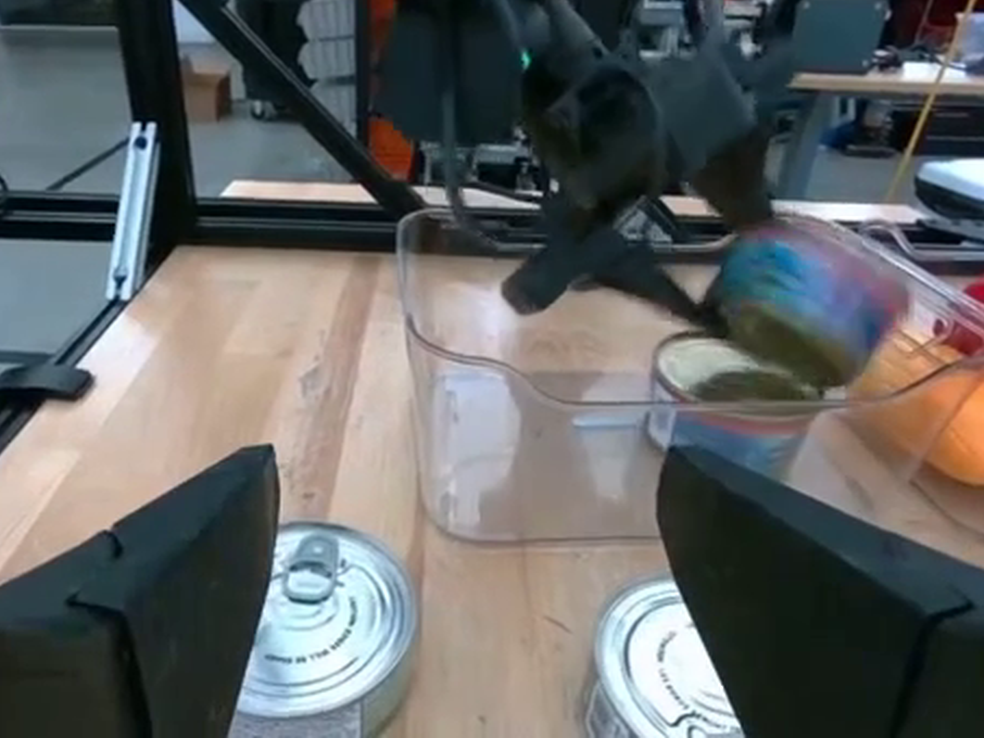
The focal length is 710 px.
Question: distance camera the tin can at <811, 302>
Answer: roughly 12.6 inches

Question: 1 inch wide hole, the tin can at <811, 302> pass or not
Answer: no

